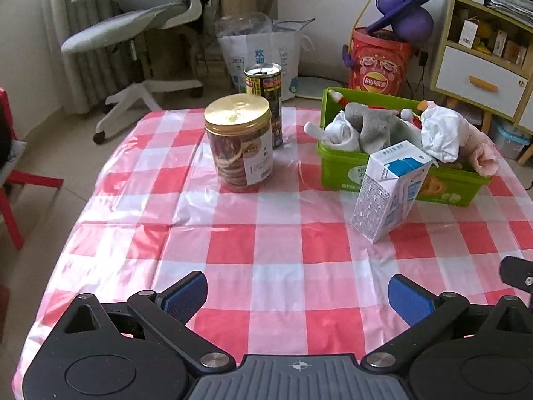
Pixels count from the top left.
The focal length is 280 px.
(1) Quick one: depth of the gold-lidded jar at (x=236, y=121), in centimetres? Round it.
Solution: 30 centimetres from the camera.
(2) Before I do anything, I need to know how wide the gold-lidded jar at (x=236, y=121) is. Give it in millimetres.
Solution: The gold-lidded jar at (x=236, y=121): about 76 millimetres.
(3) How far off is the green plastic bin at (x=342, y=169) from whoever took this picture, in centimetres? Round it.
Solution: It's roughly 35 centimetres from the lens.
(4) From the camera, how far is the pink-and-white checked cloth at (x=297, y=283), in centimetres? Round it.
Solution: Depth: 29 centimetres.
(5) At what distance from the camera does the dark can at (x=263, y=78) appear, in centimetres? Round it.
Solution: That's 35 centimetres.
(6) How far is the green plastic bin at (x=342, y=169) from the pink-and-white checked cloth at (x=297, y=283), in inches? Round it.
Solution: Around 6 inches.
